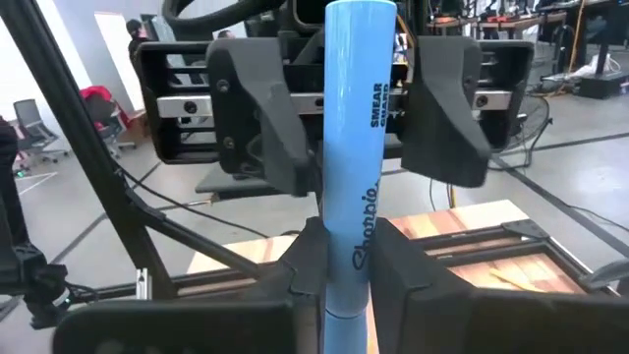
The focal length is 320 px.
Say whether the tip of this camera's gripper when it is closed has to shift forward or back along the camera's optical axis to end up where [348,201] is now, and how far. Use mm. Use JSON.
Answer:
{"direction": "back", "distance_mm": 20}

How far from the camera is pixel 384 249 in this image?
0.264 ft

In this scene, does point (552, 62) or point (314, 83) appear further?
point (552, 62)

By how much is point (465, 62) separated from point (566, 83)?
192.95 inches

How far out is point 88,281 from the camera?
2098 millimetres

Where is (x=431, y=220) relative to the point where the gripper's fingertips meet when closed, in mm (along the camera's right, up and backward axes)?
(265, -76, -618)

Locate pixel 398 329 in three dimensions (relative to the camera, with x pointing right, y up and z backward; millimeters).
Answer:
(18, -32, -67)

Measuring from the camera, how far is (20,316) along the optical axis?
195.2 cm

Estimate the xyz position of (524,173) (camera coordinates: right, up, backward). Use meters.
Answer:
(1.658, 0.047, -2.461)

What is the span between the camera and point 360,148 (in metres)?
0.085

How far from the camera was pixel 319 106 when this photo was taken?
15.2cm

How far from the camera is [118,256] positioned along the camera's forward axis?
2319 millimetres

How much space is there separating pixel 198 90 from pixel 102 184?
45.1 centimetres

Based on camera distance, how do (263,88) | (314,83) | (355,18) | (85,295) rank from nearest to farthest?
(355,18) < (263,88) < (314,83) < (85,295)

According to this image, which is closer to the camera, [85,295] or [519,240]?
[519,240]

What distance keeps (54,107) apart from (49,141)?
18.028ft

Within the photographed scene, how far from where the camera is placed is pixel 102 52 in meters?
4.928

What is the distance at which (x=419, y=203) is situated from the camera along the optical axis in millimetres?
2334

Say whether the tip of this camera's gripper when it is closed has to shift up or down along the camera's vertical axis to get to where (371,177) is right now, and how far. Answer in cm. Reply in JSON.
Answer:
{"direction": "up", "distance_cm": 1.9}

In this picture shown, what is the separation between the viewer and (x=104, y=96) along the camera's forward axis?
198.45 inches

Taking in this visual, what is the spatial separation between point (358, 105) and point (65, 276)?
0.790 meters

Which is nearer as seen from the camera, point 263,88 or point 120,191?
point 263,88

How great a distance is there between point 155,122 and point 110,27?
20.383ft

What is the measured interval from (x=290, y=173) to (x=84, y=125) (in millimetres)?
507

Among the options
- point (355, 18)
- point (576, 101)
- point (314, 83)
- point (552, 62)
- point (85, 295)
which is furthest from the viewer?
point (552, 62)

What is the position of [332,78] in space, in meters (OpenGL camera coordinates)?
(0.005, 0.026, -0.081)

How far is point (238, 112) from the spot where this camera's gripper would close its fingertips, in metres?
0.068
